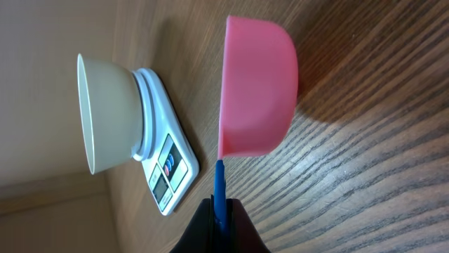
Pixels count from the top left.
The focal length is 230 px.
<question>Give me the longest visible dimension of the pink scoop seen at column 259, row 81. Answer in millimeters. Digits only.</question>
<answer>63</answer>
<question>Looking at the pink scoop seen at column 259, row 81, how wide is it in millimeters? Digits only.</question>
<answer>33</answer>
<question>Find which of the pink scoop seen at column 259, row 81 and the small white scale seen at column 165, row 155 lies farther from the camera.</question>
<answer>small white scale</answer>
